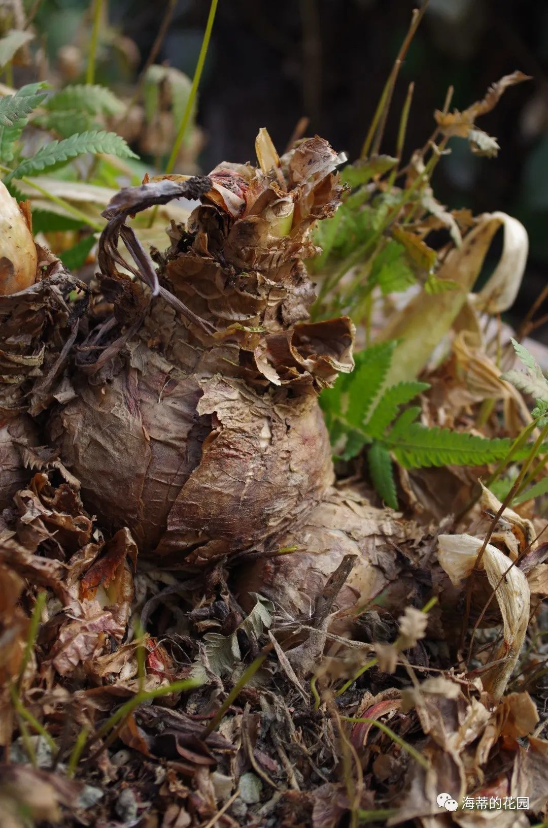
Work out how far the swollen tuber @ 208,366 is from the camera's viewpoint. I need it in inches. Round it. 12 inches.
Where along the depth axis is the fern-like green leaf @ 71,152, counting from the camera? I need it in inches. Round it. The depth is 13 inches.
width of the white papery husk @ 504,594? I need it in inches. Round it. Something like 1 inch.
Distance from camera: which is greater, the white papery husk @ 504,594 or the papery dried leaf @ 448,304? The papery dried leaf, by depth.
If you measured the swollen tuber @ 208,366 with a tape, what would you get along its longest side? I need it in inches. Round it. 5 inches or so.
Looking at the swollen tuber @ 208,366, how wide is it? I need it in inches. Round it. I'd estimate 3 inches.
